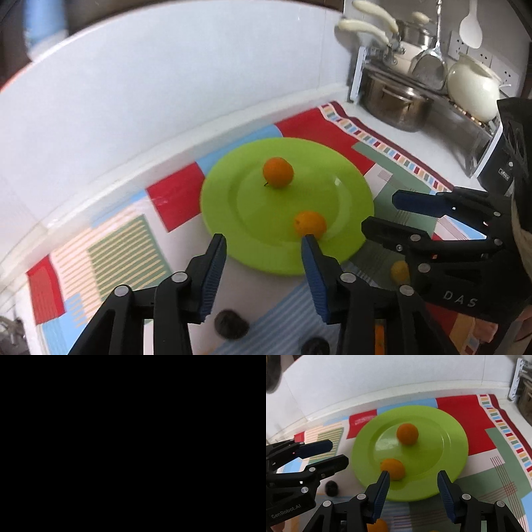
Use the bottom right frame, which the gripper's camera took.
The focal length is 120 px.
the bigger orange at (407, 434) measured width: 4.1 cm
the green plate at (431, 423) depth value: 25.4 cm
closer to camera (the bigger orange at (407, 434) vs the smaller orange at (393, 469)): The smaller orange
